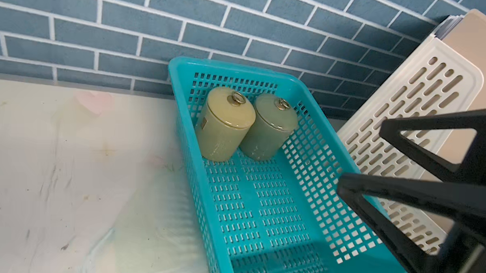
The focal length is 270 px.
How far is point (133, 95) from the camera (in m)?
0.479
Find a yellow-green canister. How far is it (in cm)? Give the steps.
Location: (228, 114)
Edges: (209, 159), (238, 92)
Size in pixels = sqrt((238 - 209)**2 + (159 - 92)**2) = 73 px
Physical size ~ 11.2 cm
Depth = focal length * physical size / size in pixels = 270 * 11.2 / 73 = 41.4 cm
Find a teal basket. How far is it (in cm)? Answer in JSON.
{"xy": [293, 250], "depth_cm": 40.4}
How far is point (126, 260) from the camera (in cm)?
31.7
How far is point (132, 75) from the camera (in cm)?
49.3
